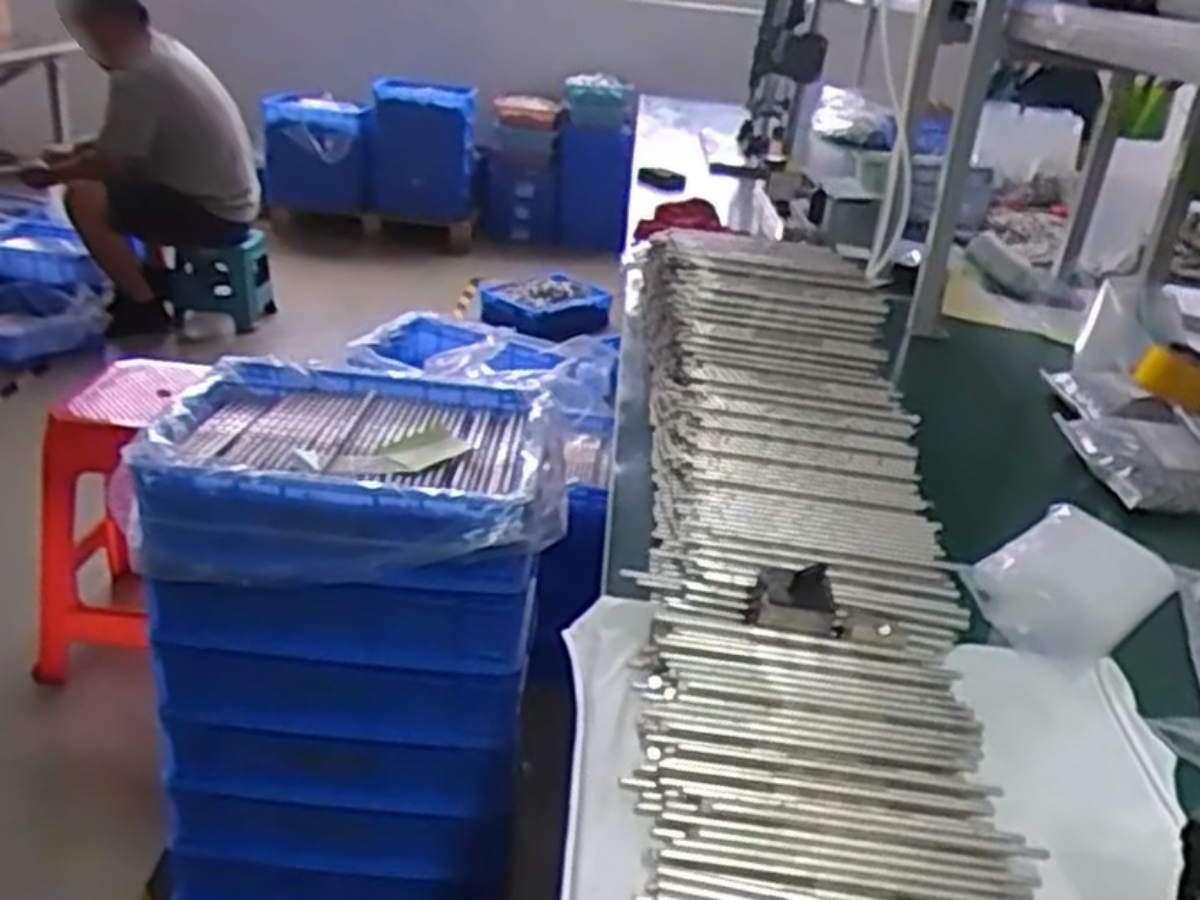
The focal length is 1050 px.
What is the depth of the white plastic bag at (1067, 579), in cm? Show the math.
Endpoints: (1008, 643), (1143, 545)
Actual size ≈ 15.2 cm
Size in the image = √((1143 − 1008)² + (643 − 545)²) = 167 px
Depth = focal length × actual size ÷ size in the image = 1050 × 15.2 ÷ 167 = 95.6 cm
